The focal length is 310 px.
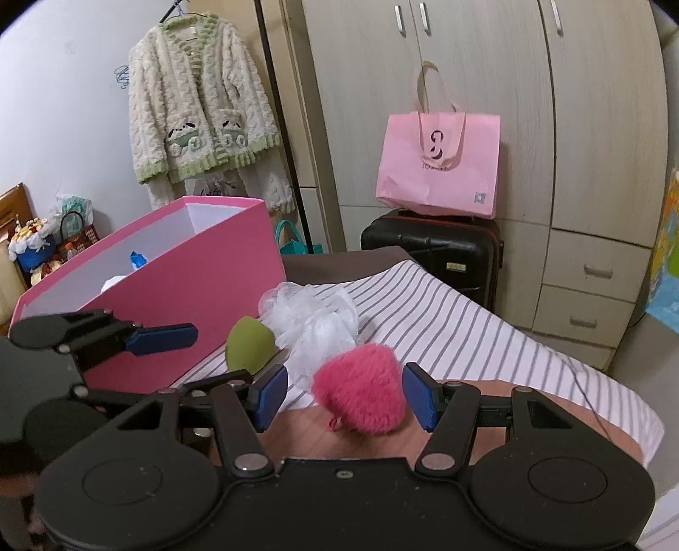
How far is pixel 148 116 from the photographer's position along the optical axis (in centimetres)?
76.0

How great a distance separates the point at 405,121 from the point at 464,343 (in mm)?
711

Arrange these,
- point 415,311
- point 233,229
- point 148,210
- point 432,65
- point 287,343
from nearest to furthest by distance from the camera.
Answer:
point 287,343
point 233,229
point 415,311
point 432,65
point 148,210

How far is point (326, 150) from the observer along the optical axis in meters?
1.186

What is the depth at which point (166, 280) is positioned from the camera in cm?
22.7

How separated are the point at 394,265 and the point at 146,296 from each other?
27.3 centimetres

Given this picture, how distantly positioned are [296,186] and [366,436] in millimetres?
796

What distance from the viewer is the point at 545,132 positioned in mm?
599

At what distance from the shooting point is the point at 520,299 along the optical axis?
909 mm

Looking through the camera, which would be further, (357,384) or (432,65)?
(432,65)

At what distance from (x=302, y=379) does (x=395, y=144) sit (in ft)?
2.366

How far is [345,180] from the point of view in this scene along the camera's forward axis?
1012 mm

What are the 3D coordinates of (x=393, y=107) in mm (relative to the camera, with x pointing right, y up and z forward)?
(145, 555, 779)

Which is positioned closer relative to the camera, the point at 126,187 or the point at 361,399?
the point at 361,399

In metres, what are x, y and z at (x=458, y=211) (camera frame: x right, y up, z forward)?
(0.277, 0.214, 0.708)

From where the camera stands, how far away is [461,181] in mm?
677

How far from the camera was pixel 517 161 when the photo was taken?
688 millimetres
